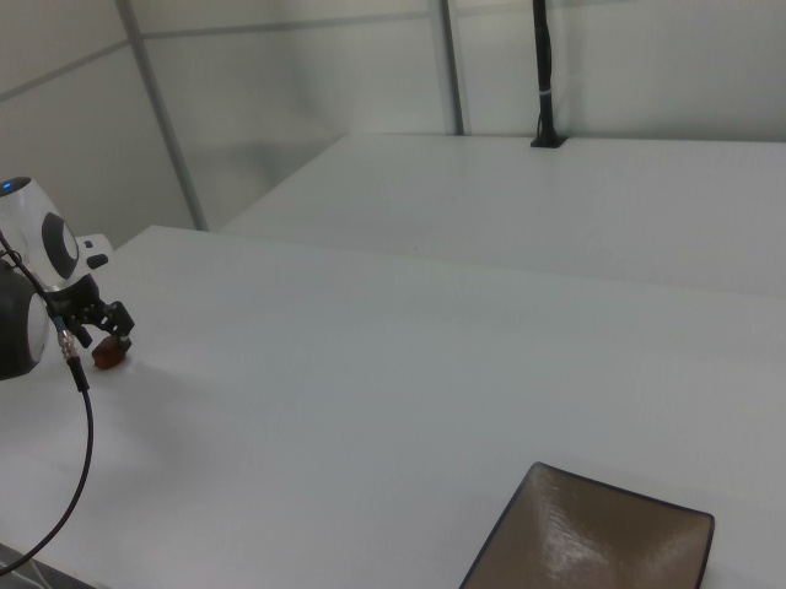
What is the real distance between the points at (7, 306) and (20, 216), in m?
0.435
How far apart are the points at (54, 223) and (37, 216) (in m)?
0.025
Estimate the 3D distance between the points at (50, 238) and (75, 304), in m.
0.190
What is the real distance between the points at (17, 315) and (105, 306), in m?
0.576
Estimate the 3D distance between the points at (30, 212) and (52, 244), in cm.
6.5
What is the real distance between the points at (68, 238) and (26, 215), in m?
0.065
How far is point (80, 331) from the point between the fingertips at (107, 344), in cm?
5.1
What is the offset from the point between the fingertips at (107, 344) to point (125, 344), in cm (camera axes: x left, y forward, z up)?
-4.3, -2.8, 0.2
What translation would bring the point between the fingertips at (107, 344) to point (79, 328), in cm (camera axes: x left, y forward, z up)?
4.6, -1.2, 2.9
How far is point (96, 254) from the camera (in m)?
1.205
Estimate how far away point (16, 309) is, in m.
0.702
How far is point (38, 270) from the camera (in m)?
1.061
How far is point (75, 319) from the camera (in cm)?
127.6
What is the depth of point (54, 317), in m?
1.300
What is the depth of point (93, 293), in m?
1.249
